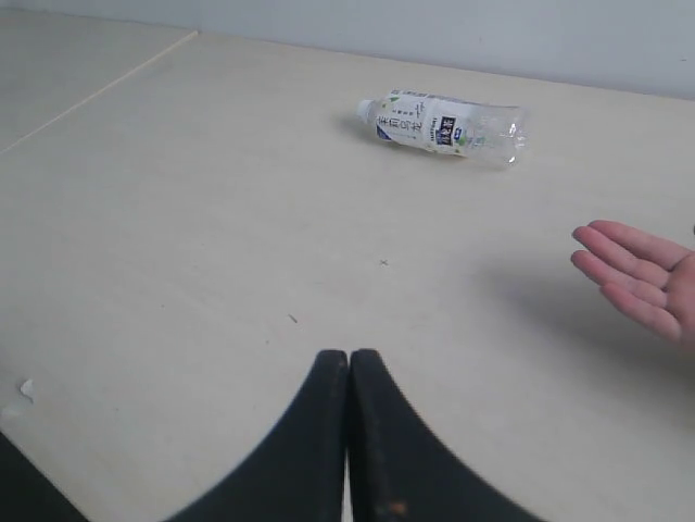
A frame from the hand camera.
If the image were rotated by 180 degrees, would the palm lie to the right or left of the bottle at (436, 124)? left
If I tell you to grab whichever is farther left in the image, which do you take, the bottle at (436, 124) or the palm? the bottle
